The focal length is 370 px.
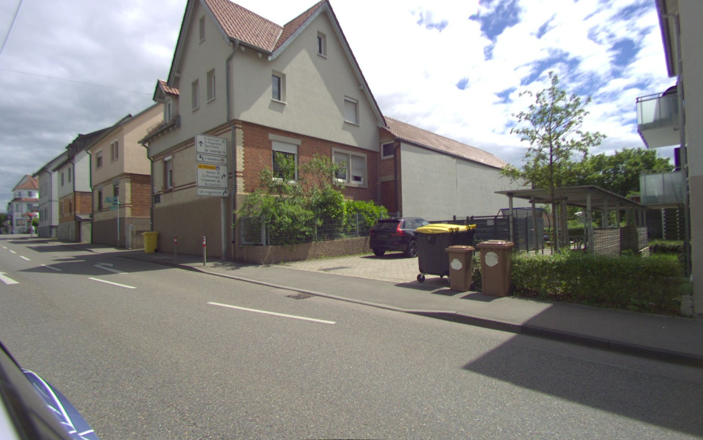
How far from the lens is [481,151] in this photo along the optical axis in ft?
112

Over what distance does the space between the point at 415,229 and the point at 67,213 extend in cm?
4143

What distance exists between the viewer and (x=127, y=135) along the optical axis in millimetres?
23821

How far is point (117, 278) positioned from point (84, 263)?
5.36m

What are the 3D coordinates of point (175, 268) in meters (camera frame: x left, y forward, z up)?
(5.68, 12.19, -1.62)

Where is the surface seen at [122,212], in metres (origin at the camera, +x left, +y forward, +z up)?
(14.67, 24.02, 0.37)

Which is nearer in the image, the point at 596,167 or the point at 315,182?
the point at 596,167

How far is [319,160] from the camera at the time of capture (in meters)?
15.4

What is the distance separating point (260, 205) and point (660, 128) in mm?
15976

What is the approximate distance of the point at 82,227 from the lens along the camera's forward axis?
105 feet

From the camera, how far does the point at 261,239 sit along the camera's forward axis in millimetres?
13199

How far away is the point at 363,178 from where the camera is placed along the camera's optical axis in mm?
19618

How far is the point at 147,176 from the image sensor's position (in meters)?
24.7

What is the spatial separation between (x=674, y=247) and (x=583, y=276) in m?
17.9

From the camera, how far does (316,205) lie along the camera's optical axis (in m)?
15.2

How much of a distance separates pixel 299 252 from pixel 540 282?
349 inches

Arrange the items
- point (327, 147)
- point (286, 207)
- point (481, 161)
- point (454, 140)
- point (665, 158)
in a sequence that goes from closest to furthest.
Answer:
point (286, 207)
point (327, 147)
point (481, 161)
point (454, 140)
point (665, 158)

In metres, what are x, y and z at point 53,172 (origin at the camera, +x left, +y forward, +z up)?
(35.36, 44.18, 5.37)

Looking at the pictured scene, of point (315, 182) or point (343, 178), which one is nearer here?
point (315, 182)

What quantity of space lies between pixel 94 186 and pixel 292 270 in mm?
26672

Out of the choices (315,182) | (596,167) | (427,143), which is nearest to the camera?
(596,167)

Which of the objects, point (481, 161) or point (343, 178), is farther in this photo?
point (481, 161)

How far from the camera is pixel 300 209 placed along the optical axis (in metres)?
13.3
